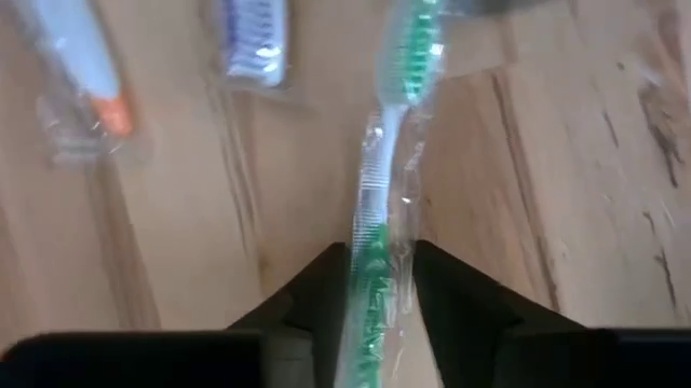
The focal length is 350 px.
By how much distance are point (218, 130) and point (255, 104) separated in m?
0.015

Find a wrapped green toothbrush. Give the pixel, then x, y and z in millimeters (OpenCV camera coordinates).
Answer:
(384, 184), at (9, -3, 93)

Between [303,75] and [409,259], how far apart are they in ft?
0.190

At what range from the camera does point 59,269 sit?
0.112m

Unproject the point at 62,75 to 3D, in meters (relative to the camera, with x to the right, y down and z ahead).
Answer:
(-0.087, -0.035, 0.104)

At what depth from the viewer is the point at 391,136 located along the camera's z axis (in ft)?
0.302

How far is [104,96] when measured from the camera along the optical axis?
0.104 metres

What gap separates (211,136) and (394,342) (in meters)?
0.080

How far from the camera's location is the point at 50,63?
0.340ft

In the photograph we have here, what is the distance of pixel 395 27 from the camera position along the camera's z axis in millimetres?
91

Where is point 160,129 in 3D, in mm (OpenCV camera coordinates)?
(-57, -19, 104)

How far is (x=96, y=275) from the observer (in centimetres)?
11.1

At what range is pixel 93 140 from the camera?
10.6 cm

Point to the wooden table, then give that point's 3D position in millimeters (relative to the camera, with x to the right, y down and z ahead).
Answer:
[605, 194], at (70, 0, 97)

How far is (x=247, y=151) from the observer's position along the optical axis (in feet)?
0.329

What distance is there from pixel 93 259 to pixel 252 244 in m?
0.053
